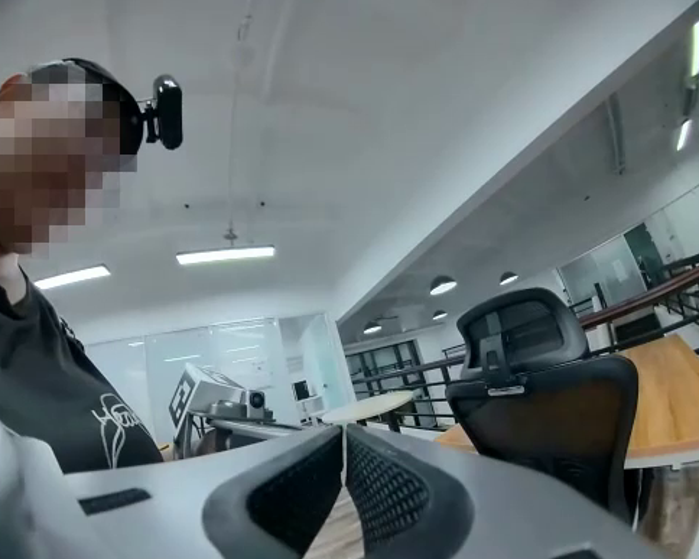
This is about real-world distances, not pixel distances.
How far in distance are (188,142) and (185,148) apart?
0.08 metres

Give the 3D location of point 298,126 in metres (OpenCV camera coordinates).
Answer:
(-0.559, -1.732, 2.231)

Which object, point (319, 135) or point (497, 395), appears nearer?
point (497, 395)

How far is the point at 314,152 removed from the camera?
255.7cm

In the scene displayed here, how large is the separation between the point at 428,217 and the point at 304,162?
1696 mm

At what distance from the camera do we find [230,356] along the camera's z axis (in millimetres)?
3036

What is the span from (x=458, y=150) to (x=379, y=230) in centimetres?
134.5

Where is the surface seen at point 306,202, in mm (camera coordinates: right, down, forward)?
(-623, -1143, 3187)

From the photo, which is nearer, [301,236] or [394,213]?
[394,213]

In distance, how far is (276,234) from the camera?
11.552 ft

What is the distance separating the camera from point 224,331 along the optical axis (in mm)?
3198

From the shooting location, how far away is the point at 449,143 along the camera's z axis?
5.958 ft

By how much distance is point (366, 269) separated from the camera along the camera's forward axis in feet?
10.13

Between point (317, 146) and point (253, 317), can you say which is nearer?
point (317, 146)

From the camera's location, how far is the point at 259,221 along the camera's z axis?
321.8 centimetres

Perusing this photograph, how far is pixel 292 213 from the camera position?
327.6cm

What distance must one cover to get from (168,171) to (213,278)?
200.8 centimetres
